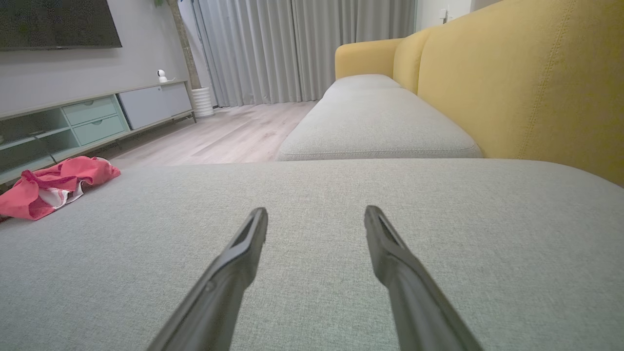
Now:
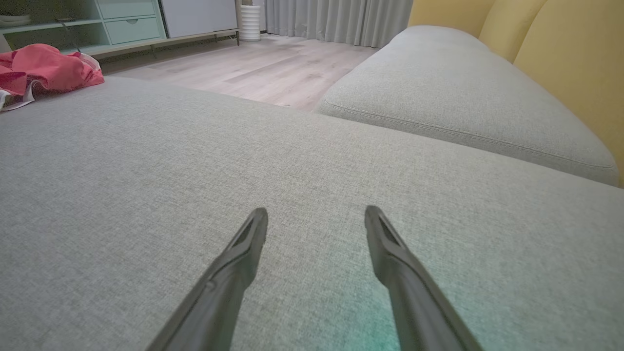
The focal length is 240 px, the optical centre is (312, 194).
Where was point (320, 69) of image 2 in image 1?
[273, 128]
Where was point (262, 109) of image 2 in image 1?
[241, 166]
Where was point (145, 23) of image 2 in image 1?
[109, 121]
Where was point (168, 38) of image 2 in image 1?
[132, 130]
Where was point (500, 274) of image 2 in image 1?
[365, 203]
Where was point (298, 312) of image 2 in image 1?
[283, 232]
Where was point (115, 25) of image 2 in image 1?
[82, 128]
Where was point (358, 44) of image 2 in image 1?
[300, 100]
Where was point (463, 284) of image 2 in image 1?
[348, 210]
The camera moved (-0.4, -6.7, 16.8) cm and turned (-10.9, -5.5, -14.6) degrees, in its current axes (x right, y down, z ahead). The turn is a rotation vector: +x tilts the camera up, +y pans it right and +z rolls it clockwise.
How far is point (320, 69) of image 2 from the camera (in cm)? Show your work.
Match in image 1: (273, 128)
Lens distortion: small
Without the rotation = (273, 128) rotated by (10.9, 5.5, 14.6) degrees = (319, 71)
Disparity in y = 71 − 69 = 2 px, too small to triangulate
Depth ≈ 200.1 cm
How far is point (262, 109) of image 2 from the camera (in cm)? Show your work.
Match in image 1: (241, 166)
Lens distortion: small
Without the rotation = (241, 166) rotated by (10.9, 5.5, 14.6) degrees = (278, 105)
Disparity in x = 278 − 262 = 16 px
Pixels from centre = 278 − 312 = -34 px
Depth = (focal length × move right − pixels from centre × move ahead) / disparity = (240 × (-0.4) − (-34) × 16.8) / 16 = (-96 − (-571.2)) / 16 = 475.2 / 16 = 29.7 cm
